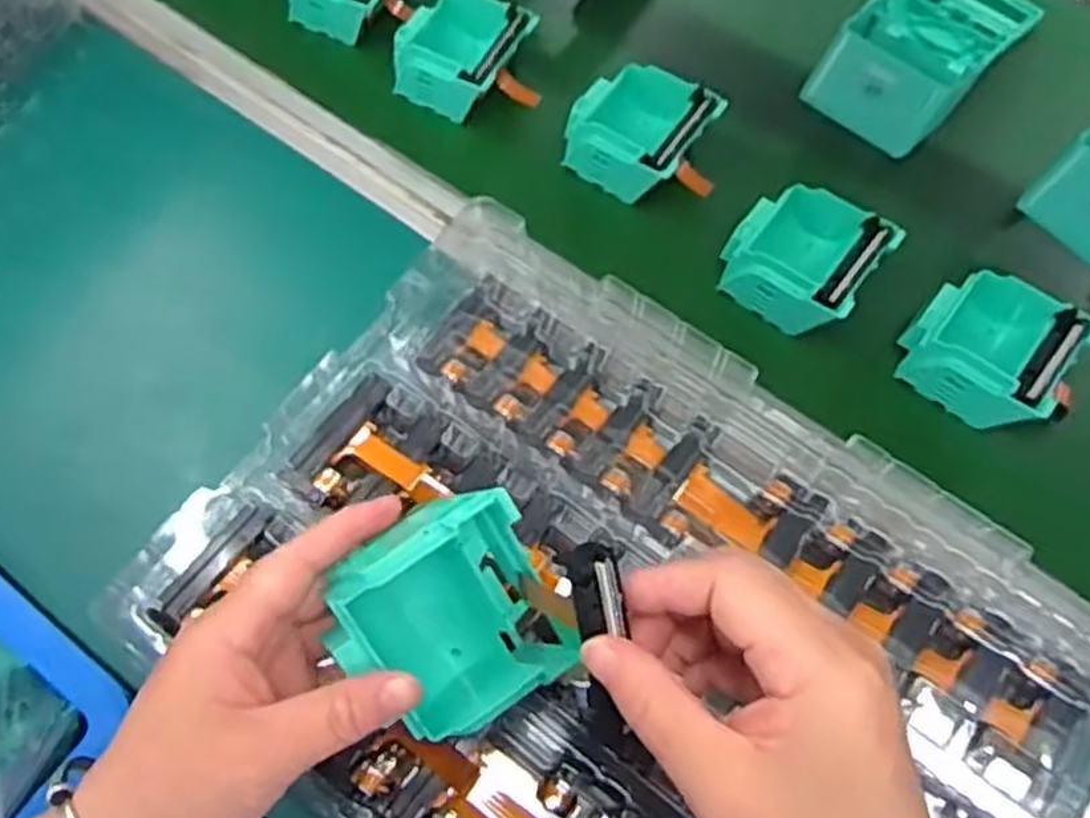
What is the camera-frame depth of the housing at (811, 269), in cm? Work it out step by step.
Opposite edges: (841, 197), (763, 320)
Actual span parallel to the image plane ≈ 8.7 cm
Span in pixels = √((841 − 763)² + (320 − 197)²) = 146 px
Focal length ≈ 900 px
Distance = focal length × actual span ÷ span in pixels = 900 × 8.7 ÷ 146 = 53.6 cm
